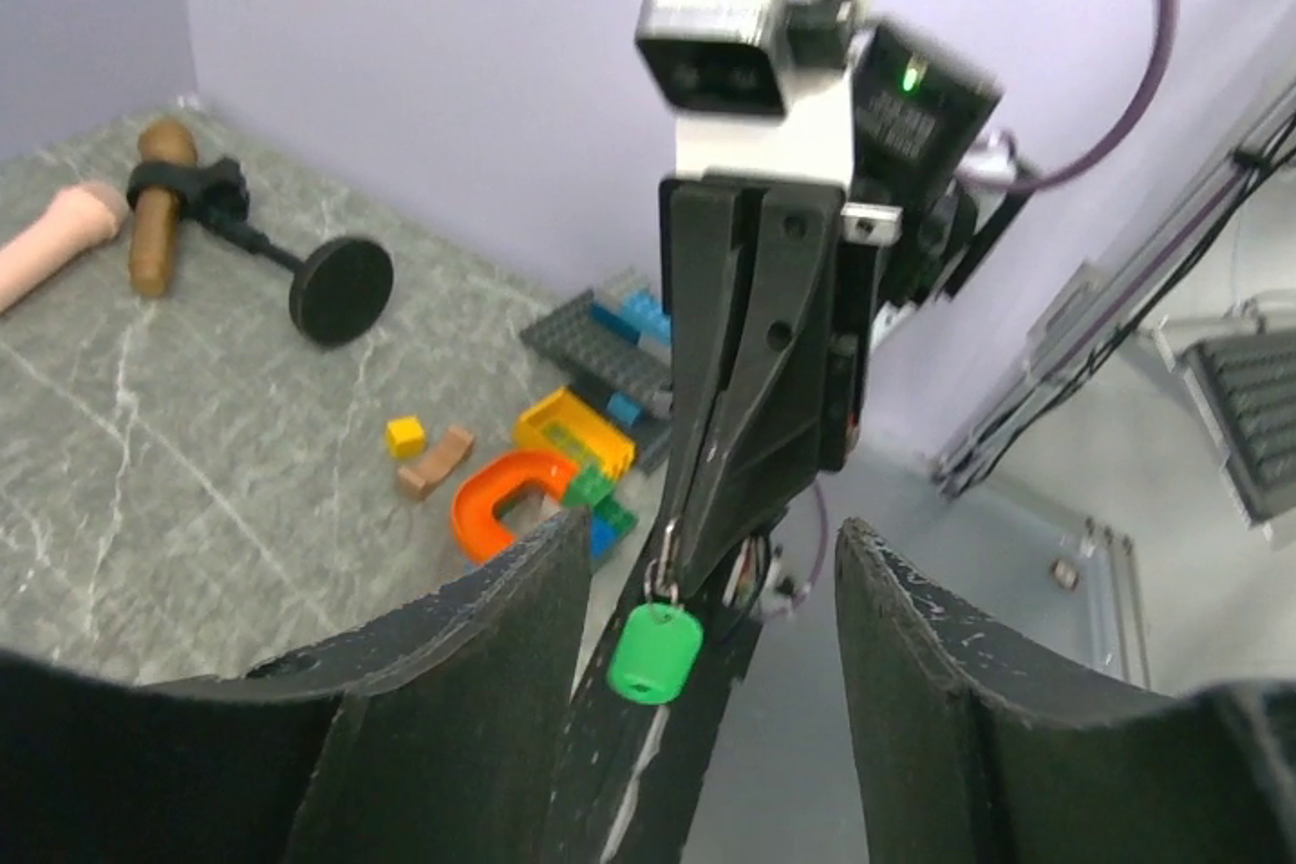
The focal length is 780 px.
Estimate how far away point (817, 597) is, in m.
0.773
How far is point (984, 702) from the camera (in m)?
0.064
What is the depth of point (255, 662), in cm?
53.8
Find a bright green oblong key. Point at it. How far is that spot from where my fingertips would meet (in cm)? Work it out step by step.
Where the fingertips would meet: pixel (712, 527), depth ≈ 14.9 cm
Bright green oblong key: pixel (655, 651), depth ≈ 22.4 cm
Ahead = object depth - fingertip depth = 22.4 - 14.9 = 7.5 cm
Right of the fingertips ≈ -2.0 cm
Down from the fingertips ≈ 4.5 cm
Straight-line distance = √(ahead² + right² + down²) = √(7.5² + (-2.0)² + 4.5²) = 9.0 cm
